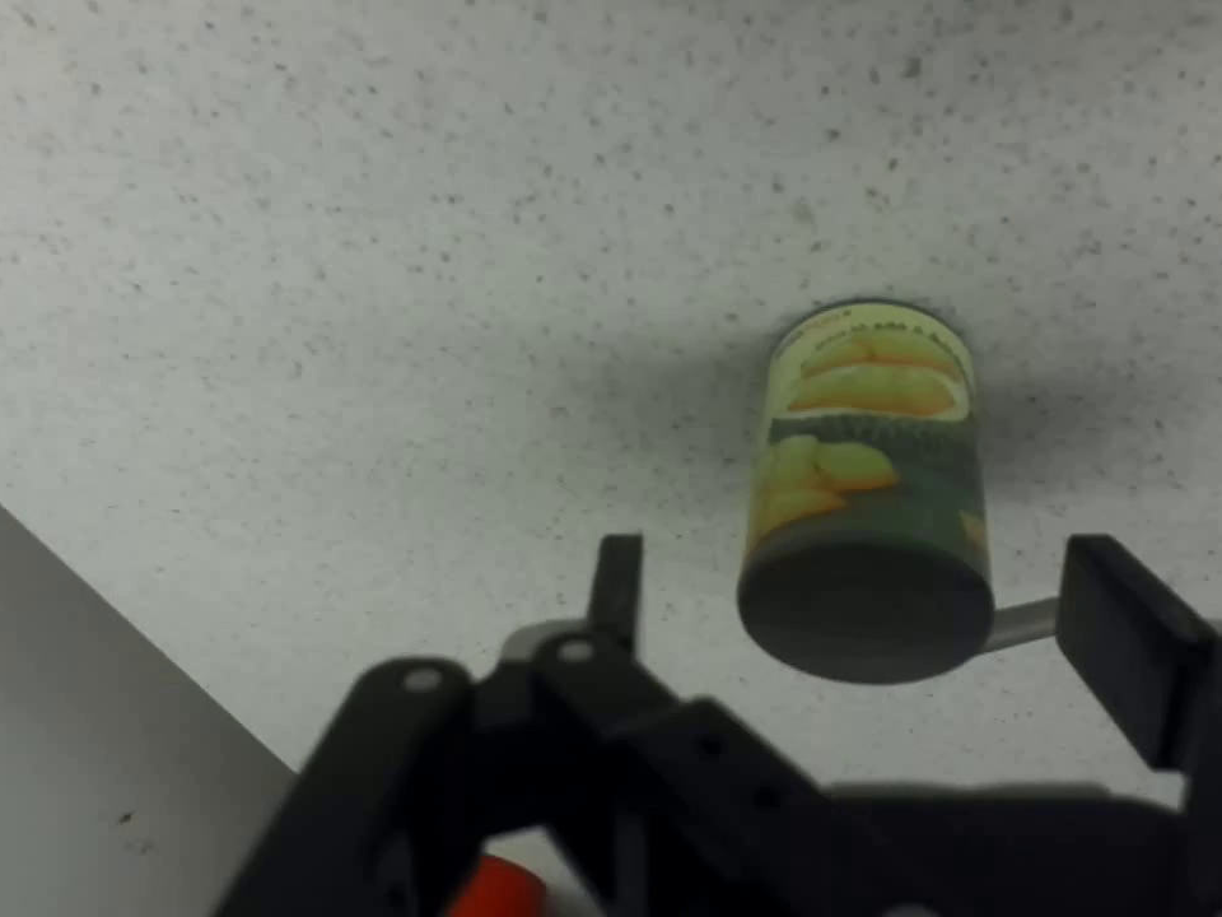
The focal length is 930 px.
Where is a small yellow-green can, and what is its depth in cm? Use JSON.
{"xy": [863, 594], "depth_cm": 15.1}
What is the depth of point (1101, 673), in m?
0.148
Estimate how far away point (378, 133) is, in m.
0.174
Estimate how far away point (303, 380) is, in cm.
23.0
